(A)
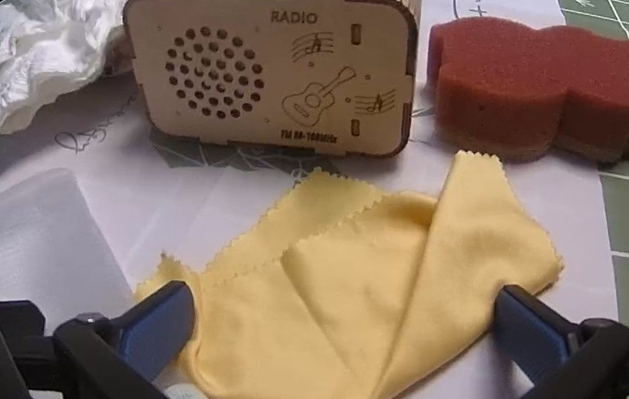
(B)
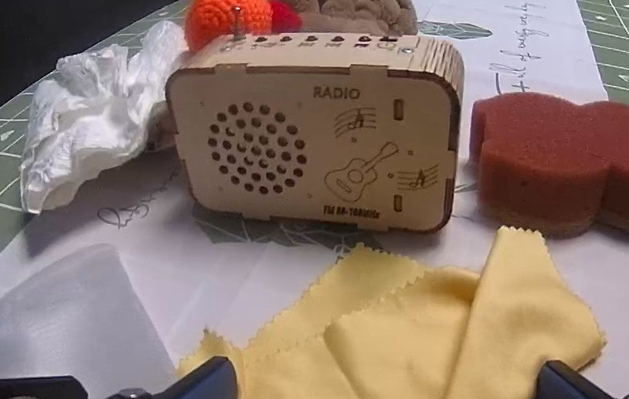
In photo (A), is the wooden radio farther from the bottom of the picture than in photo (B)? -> Yes.
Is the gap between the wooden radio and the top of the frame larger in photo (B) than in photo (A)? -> Yes.
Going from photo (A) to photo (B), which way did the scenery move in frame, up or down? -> Down.
